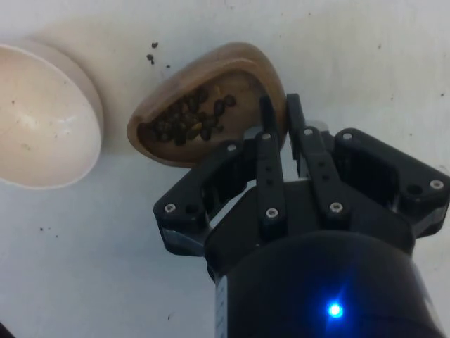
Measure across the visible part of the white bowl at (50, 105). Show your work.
Actual size ~ 10.6 cm
Edge pixels: (51, 48), (51, 187)
Size in the image = 187 - 48 = 139 px
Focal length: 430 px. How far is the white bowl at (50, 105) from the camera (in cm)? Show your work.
Distance = focal length * actual size / size in the image = 430 * 10.6 / 139 = 32.8 cm
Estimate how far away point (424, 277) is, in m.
0.463
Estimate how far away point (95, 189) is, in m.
0.412
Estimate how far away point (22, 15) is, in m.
0.314
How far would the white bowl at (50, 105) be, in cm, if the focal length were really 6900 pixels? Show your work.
Distance = focal length * actual size / size in the image = 6900 * 10.6 / 139 = 526.2 cm
